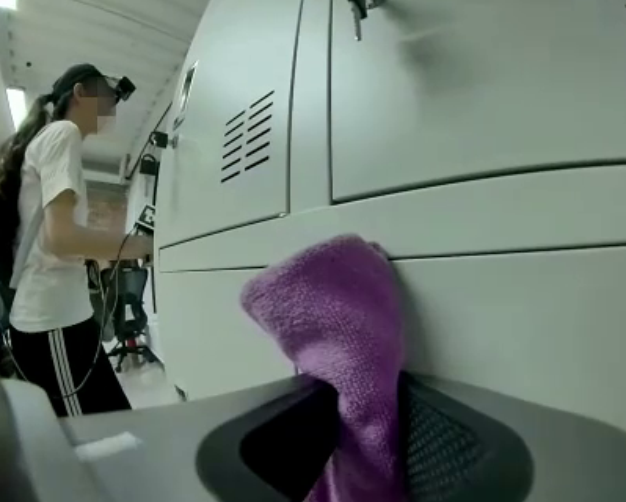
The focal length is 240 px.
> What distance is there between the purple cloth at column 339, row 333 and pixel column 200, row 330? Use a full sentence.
The distance from the purple cloth at column 339, row 333 to pixel column 200, row 330 is 19.4 cm.
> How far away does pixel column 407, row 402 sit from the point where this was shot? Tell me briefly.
The depth at pixel column 407, row 402 is 7.6 cm.
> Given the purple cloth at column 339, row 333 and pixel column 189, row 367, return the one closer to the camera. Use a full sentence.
Looking at the purple cloth at column 339, row 333 and pixel column 189, row 367, what sits nearer the lens is the purple cloth at column 339, row 333.
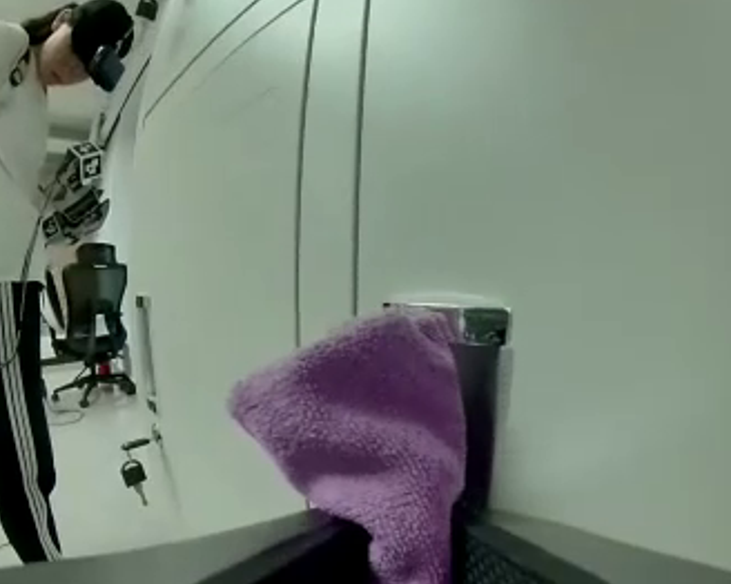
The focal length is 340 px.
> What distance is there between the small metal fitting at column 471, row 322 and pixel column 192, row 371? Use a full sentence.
The distance from the small metal fitting at column 471, row 322 to pixel column 192, row 371 is 19.8 cm.
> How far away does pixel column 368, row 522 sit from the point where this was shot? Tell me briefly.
The depth at pixel column 368, row 522 is 7.8 cm.
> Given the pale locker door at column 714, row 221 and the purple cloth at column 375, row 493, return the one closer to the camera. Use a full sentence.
Looking at the pale locker door at column 714, row 221 and the purple cloth at column 375, row 493, what sits nearer the lens is the pale locker door.
